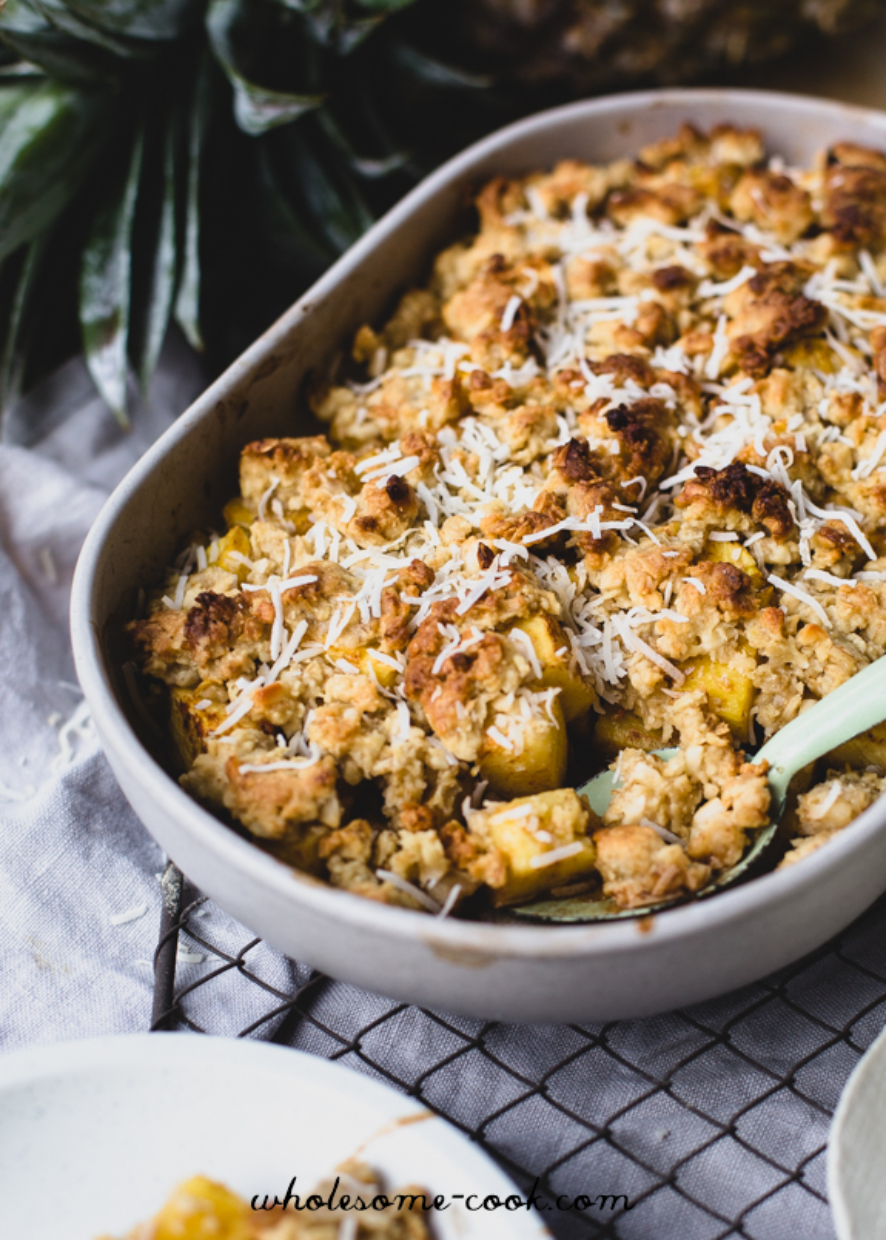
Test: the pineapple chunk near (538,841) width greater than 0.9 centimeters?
Yes.
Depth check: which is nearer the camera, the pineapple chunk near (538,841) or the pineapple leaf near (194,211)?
The pineapple chunk.
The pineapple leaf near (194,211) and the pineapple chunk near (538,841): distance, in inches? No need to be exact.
11 inches.
